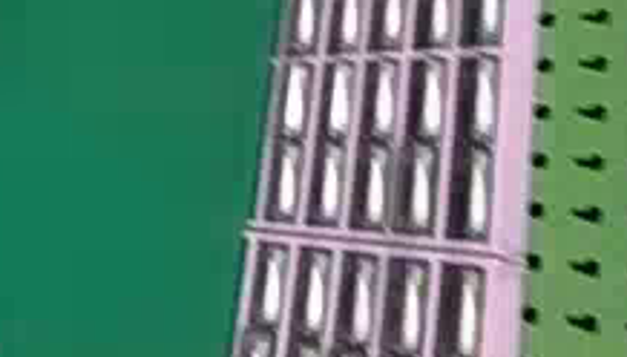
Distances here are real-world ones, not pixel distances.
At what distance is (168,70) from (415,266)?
24.7 centimetres

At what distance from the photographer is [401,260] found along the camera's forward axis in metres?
0.514

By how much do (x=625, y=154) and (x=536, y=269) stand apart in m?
0.135

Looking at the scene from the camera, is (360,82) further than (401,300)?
Yes

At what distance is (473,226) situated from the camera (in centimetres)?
49.0

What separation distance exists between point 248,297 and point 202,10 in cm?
25.5

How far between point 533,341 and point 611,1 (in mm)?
339

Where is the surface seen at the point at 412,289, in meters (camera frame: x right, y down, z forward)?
(0.076, 0.086, 0.497)

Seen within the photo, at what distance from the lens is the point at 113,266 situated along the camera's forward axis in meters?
0.427

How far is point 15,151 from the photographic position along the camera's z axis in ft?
1.161

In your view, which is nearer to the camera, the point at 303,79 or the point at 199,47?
the point at 199,47

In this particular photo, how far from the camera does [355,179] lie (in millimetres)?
542

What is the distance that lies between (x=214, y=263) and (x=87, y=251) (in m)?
0.142

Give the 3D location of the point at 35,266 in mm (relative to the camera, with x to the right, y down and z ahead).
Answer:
(-170, 54, 371)

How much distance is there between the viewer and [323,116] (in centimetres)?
56.7

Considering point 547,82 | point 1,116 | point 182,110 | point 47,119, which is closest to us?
point 1,116

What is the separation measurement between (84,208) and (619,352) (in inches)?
18.45

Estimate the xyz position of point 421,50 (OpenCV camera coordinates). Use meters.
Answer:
(0.092, -0.111, 0.540)

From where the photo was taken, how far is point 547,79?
2.085 feet

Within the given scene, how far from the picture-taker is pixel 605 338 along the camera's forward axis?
57.6 centimetres

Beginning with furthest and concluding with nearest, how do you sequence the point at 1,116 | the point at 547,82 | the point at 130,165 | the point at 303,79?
the point at 547,82 → the point at 303,79 → the point at 130,165 → the point at 1,116

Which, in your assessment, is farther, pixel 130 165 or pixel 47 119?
pixel 130 165

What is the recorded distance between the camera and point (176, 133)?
481 millimetres
